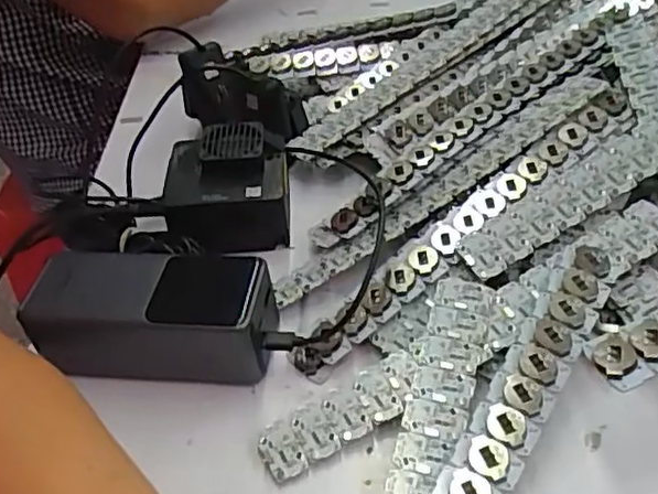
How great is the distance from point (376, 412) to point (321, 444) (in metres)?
0.032

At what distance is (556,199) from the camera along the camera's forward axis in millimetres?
393

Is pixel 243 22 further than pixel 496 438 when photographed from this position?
Yes

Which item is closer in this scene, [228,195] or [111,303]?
[111,303]

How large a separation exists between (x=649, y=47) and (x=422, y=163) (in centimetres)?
16.3

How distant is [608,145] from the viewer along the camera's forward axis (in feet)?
1.337

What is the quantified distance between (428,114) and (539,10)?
153mm

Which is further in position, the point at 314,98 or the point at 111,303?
the point at 314,98

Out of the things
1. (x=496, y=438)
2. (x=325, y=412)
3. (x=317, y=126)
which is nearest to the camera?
(x=496, y=438)

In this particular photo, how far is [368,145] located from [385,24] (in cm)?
16.9

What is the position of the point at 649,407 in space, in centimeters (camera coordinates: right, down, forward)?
(15.7, 7.9, 33.8)

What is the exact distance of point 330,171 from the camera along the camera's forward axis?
0.504 m

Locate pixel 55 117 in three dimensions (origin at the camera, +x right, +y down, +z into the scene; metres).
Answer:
(-0.320, -0.152, 0.796)

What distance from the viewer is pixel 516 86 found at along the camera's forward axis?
0.465 m

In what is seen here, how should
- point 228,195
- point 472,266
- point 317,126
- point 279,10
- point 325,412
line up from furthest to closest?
point 279,10, point 317,126, point 228,195, point 472,266, point 325,412

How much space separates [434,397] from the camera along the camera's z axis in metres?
0.336

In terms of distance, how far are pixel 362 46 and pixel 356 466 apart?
1.178ft

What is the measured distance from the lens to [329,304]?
1.319 feet

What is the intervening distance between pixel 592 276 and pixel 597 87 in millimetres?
142

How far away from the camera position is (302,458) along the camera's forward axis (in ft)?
1.095

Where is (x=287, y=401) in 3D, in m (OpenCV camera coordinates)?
(-0.022, 0.081, 0.360)

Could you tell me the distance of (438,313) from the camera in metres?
0.368

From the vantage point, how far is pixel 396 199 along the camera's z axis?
0.427 metres
